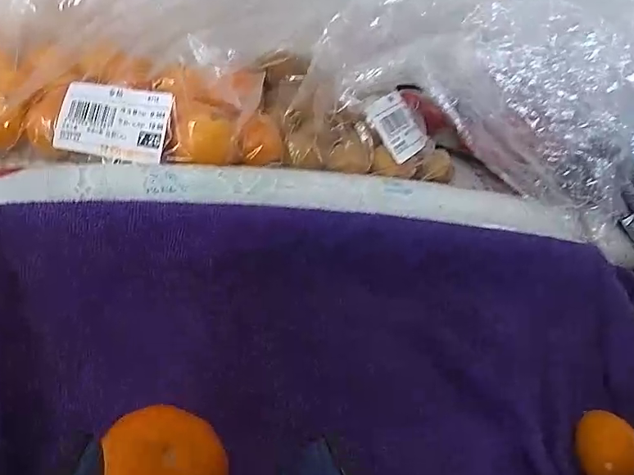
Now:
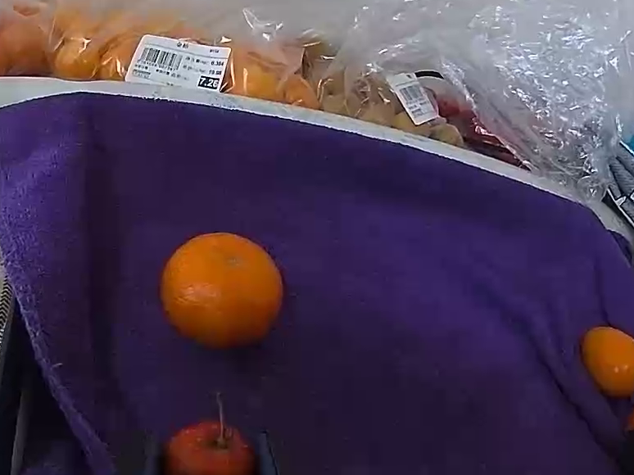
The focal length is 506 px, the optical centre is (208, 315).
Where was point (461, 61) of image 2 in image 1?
[451, 80]
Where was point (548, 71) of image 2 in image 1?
[553, 82]
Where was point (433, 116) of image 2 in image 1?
[420, 146]
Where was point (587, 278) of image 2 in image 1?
[588, 332]
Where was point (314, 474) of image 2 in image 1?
out of view
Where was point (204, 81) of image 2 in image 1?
[144, 138]
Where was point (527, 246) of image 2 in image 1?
[524, 305]
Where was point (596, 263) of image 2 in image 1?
[599, 314]
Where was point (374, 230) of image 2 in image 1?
[346, 326]
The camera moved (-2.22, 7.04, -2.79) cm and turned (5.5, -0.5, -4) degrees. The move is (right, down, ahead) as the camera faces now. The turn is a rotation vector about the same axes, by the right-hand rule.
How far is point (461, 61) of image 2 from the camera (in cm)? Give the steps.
In image 1: (451, 80)
Lens distortion: too large to triangulate
Depth by eye ≈ 28.2 cm
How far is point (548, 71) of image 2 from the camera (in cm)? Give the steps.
In image 1: (553, 82)
Lens distortion: too large to triangulate
Depth by eye ≈ 27.3 cm
